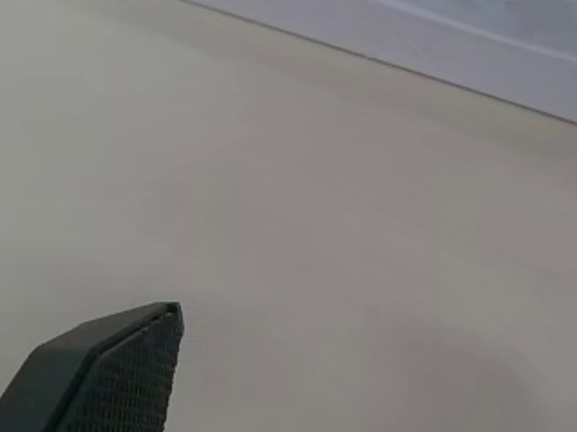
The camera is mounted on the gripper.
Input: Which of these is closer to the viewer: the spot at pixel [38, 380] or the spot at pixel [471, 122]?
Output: In this photo, of the spot at pixel [38, 380] and the spot at pixel [471, 122], the one closer to the camera is the spot at pixel [38, 380].
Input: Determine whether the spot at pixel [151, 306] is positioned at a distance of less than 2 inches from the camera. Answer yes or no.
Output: No.
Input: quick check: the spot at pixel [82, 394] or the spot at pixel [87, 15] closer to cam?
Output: In the depth comparison of the spot at pixel [82, 394] and the spot at pixel [87, 15], the closer one is the spot at pixel [82, 394].
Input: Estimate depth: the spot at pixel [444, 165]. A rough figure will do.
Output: The spot at pixel [444, 165] has a depth from the camera of 8 inches.
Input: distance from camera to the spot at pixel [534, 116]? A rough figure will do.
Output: The range from the camera to the spot at pixel [534, 116] is 8 inches.
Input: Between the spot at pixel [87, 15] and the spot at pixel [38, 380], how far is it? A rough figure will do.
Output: Measured in 3D, the distance from the spot at pixel [38, 380] to the spot at pixel [87, 15] is 7 inches.
